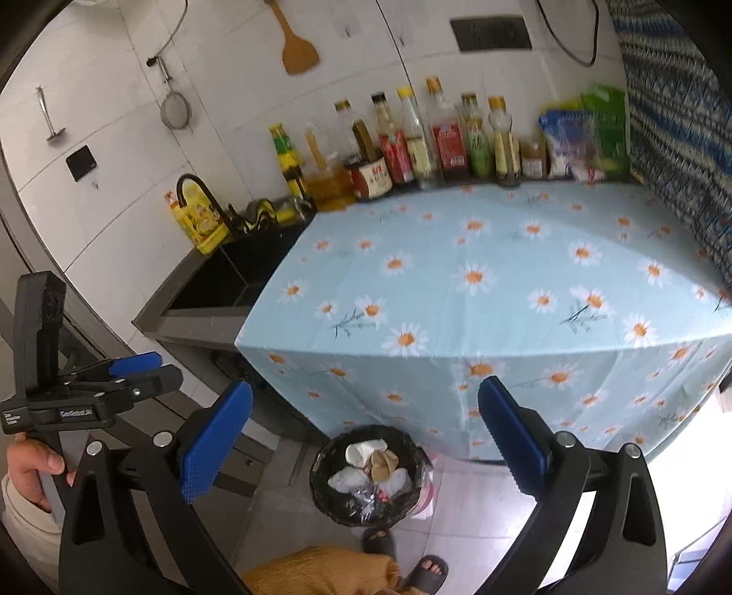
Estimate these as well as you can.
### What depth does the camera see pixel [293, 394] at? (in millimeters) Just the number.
545

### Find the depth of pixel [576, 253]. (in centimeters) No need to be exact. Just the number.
33

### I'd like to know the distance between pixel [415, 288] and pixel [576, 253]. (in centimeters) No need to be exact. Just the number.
26

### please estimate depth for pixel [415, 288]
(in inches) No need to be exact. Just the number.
16

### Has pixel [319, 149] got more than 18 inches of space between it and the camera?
Yes

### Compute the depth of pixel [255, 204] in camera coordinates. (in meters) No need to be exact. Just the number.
0.78

